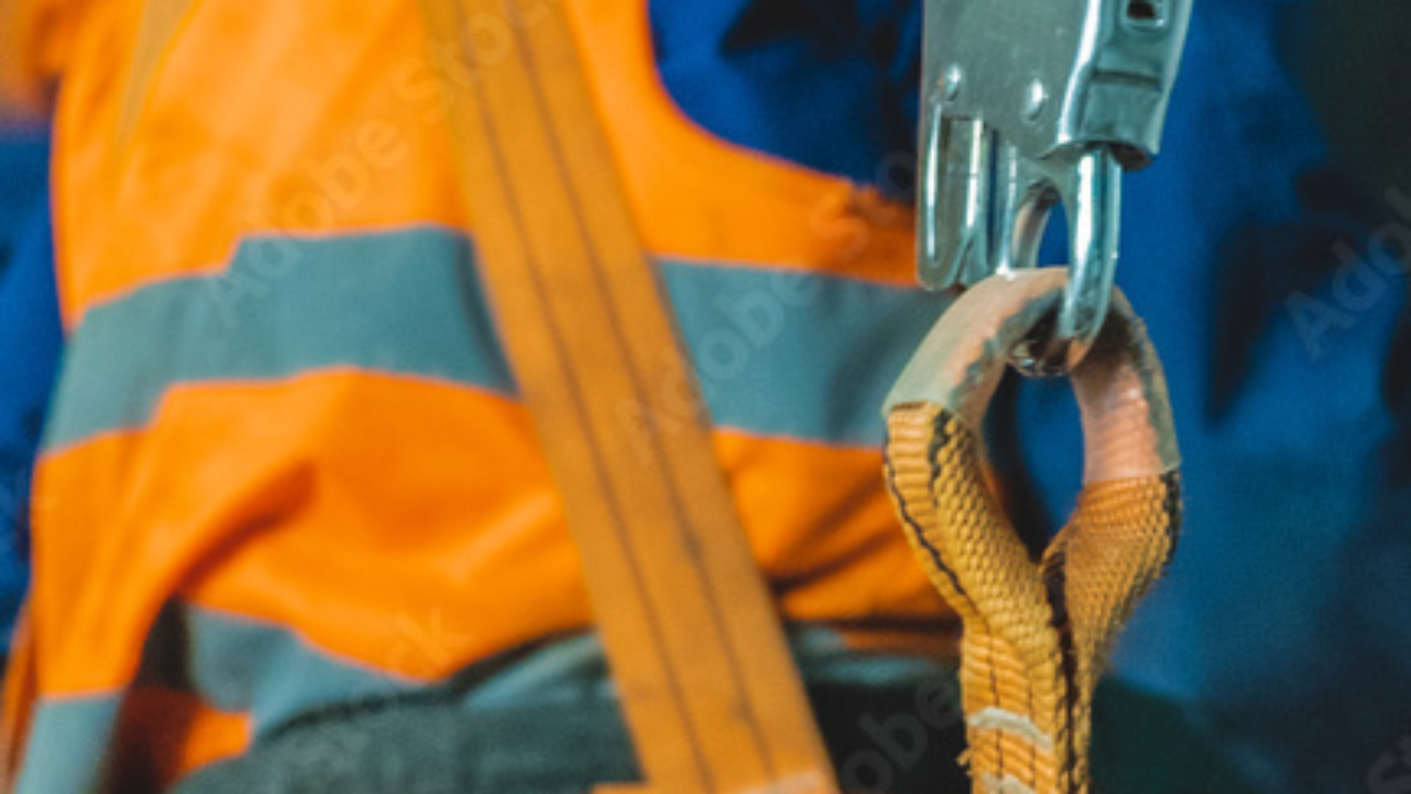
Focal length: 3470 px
Determine whether the reflective silver stripe at pixel 455,338 is positioned at a distance of less than 2 feet from the camera. Answer: No
Tell me how far into the scene pixel 413,344 sits, measured from the camera. Use feet. Round it. Answer: 4 feet
If I'm looking through this camera, how far away is pixel 635,736 in feet? Round it. Answer: 4 feet
From this vantage point, how far off is pixel 805,93 in feet? Round it. Answer: 4 feet
